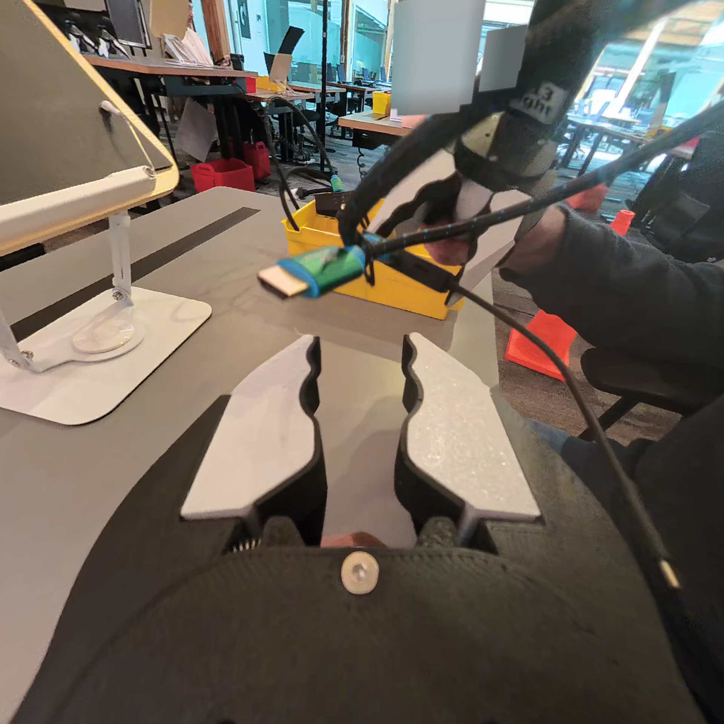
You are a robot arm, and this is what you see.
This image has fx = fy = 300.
Where along the depth axis is point (x=333, y=310), counting from the camera?
(1) 24.0 centimetres
(2) 48.5 centimetres
(3) 11.9 centimetres
=> 2
I'd like the distance from the camera to point (x=579, y=143).
(1) 857.9 centimetres
(2) 465.5 centimetres
=> 2
I'm checking: point (x=218, y=376) further than 17 centimetres from the camera?
(1) Yes
(2) No
=> 1
In this picture, how far from the camera is point (x=183, y=154)?
(1) 351.0 centimetres
(2) 211.8 centimetres
=> 1
Depth estimate for point (x=166, y=321), please.
(1) 41.8 centimetres
(2) 181.6 centimetres
(3) 87.1 centimetres
=> 1
What's the depth to point (x=118, y=70)?
(1) 1136.6 centimetres
(2) 324.4 centimetres
(3) 173.3 centimetres
(4) 607.2 centimetres
=> 3
Guess how far point (x=474, y=571) is from the lens.
(1) 4.9 centimetres
(2) 2.5 centimetres
=> 1
dist point (x=183, y=154) to point (x=118, y=70)?
(1) 204.0 centimetres
(2) 120.7 centimetres
=> 1
